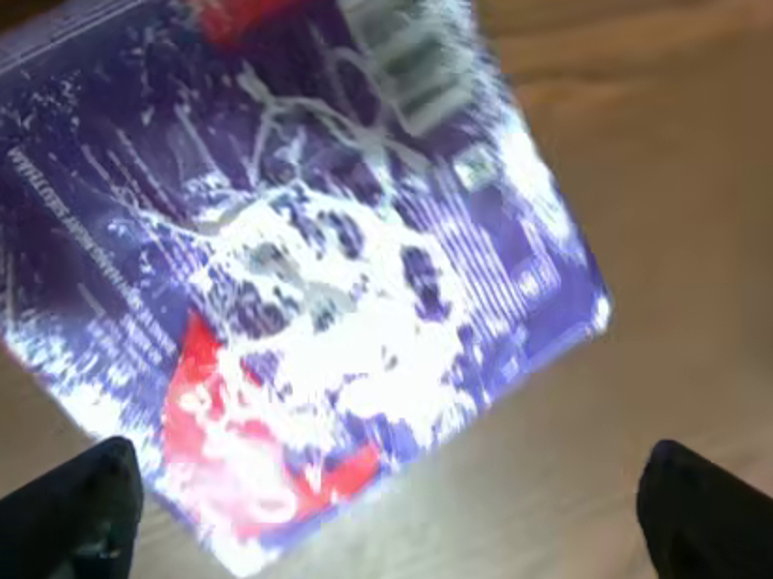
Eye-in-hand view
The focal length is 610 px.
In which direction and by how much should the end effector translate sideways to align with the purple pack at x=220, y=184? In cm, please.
Left by 3 cm.
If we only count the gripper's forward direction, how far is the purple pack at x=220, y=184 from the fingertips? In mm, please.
Approximately 37 mm.
